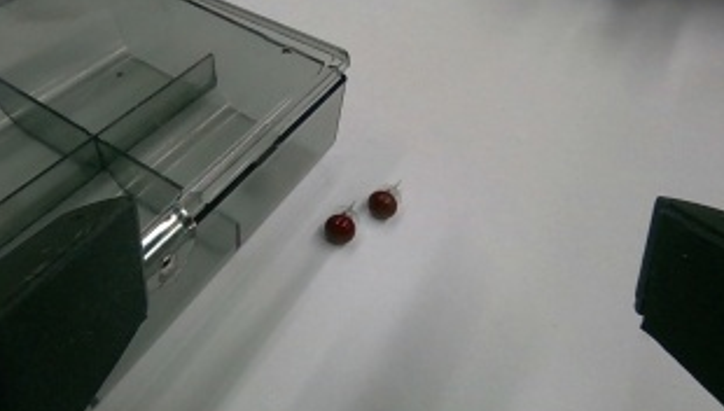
<question>Point x=405, y=3 vs point x=669, y=169: is the first one farther from the camera? (Y/N)</question>
<answer>Y</answer>
<question>what depth is point x=423, y=335 at</question>
<answer>I'd estimate 17.2 cm.</answer>
<question>Find which of point x=68, y=103 and point x=99, y=145 lies farther from the camera.</question>
<answer>Point x=68, y=103 is further away.</answer>
<question>What's the spatial distance between point x=423, y=335 and point x=99, y=145?</question>
<answer>Roughly 12.7 cm in a straight line.</answer>
<question>What is the depth value of point x=489, y=358?</question>
<answer>About 17.0 cm.</answer>
<question>Please report the distance between the lens and point x=578, y=29.</question>
<answer>I'd say 30.6 cm.</answer>
<question>What's the spatial distance between point x=68, y=103 and point x=405, y=3?</question>
<answer>Just about 19.2 cm.</answer>
